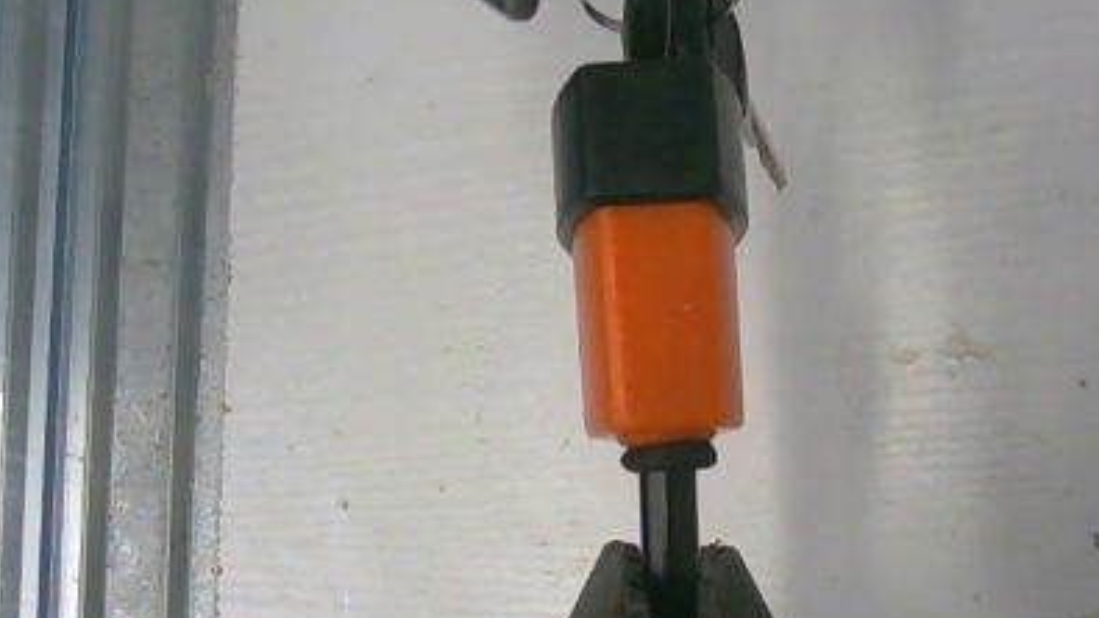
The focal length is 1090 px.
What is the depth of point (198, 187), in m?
0.315
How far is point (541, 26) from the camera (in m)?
0.285
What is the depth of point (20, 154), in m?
0.332
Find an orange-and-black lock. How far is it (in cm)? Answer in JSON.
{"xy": [649, 157], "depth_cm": 11.9}
